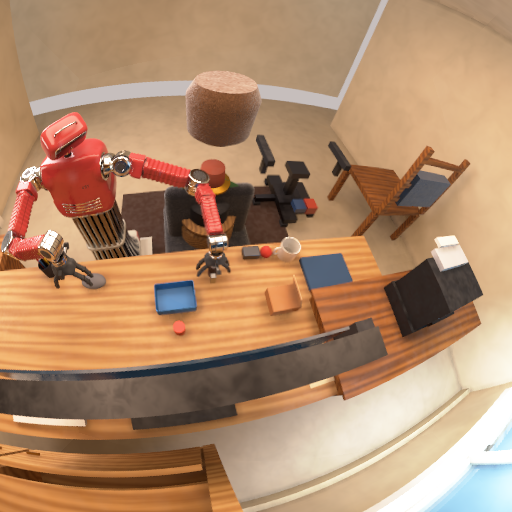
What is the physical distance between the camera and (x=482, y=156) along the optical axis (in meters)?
1.650

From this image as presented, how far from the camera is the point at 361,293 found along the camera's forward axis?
4.199ft

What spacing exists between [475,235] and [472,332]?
0.974 meters

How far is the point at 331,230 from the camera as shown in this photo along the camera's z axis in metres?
2.643

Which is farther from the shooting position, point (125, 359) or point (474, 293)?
point (474, 293)

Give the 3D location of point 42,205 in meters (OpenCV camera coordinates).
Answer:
(-2.213, -0.523, 2.041)

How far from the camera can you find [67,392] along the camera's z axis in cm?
32.9

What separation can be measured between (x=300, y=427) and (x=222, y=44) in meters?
5.248

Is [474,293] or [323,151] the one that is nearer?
[474,293]

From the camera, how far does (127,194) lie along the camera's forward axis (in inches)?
91.12

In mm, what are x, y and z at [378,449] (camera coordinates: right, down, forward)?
(1000, 1580, 1557)

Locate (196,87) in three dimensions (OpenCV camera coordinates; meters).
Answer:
(-0.282, -0.799, 1.040)

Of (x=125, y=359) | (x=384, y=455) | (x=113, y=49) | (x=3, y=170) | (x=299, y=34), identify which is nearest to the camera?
(x=125, y=359)

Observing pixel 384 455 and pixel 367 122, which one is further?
pixel 367 122

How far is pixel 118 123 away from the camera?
2.893 m

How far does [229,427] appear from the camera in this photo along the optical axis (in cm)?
152.9

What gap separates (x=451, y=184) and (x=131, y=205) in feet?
10.083

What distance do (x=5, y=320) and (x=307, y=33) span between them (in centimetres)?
547.1

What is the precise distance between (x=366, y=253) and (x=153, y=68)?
14.720ft

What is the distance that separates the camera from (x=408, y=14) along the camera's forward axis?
179.2 cm

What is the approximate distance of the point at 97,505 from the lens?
362mm

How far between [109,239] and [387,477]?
2.317 meters

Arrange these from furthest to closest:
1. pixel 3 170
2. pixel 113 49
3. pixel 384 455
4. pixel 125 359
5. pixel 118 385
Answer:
pixel 113 49, pixel 3 170, pixel 384 455, pixel 125 359, pixel 118 385
